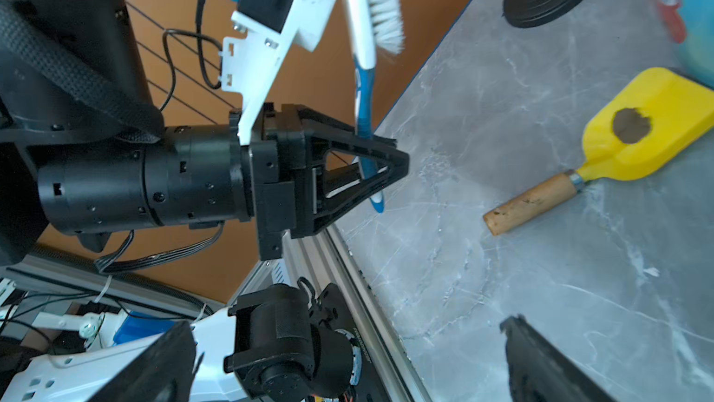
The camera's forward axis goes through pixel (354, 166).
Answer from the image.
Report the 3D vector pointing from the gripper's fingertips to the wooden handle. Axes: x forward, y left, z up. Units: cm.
(18.1, -18.2, 2.5)
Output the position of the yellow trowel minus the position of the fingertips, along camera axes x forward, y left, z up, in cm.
(15.8, -25.5, 8.7)
